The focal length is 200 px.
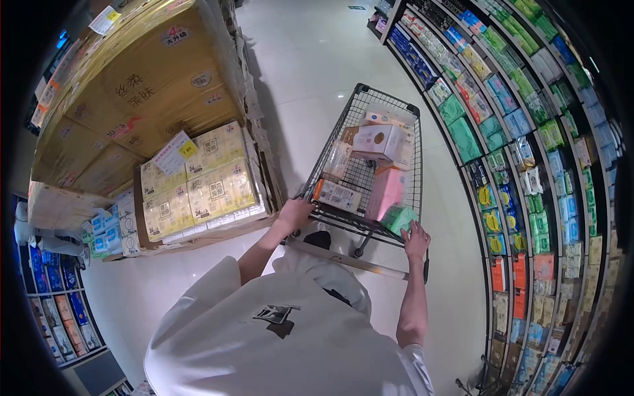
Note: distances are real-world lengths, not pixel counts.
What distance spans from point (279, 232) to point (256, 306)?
0.247 metres

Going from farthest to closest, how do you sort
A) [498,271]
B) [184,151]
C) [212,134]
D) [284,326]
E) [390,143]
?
[498,271] > [390,143] > [212,134] > [184,151] > [284,326]

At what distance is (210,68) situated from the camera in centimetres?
35.0

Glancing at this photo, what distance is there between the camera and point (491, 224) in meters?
1.419

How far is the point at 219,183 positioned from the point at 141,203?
0.338 m

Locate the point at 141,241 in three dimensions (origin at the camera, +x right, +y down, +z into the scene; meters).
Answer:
(-0.652, 0.142, 0.503)

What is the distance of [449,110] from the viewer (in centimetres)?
155.5

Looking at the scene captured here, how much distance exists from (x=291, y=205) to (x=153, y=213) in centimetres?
48.4

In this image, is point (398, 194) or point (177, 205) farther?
point (398, 194)

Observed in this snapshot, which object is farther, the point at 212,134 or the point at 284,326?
the point at 212,134

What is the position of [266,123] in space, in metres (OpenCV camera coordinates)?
(-0.511, -0.720, 1.732)

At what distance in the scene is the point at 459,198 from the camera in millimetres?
1793

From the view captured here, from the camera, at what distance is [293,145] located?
1.532m

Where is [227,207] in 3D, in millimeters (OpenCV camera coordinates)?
(-278, 16, 557)

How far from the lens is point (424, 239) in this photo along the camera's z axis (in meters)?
0.635

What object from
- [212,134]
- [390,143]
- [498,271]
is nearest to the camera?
[212,134]

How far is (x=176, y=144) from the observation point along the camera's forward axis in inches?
19.48

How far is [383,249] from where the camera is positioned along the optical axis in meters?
1.583

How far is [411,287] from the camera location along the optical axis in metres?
0.493

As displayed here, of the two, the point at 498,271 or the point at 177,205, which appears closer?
the point at 177,205

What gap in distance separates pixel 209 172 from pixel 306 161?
0.973 m

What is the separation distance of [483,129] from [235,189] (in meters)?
1.908

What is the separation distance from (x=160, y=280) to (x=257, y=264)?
1.724m
